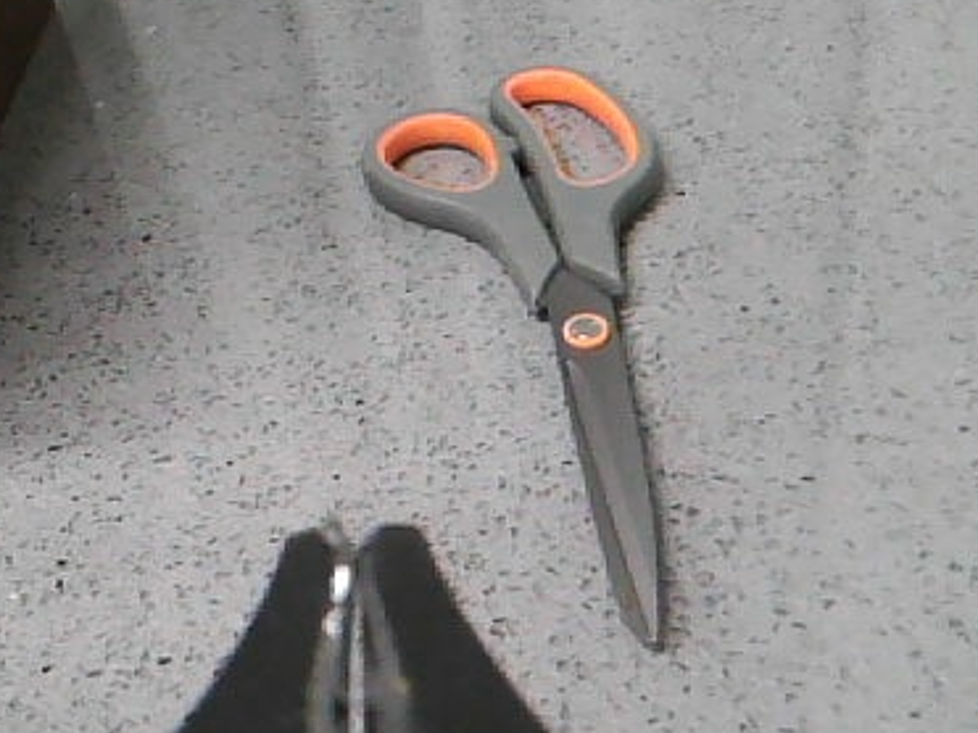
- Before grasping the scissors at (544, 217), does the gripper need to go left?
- No
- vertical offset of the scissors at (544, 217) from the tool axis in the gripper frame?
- 3.8 cm down
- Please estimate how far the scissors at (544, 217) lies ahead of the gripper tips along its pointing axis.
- 23.2 cm
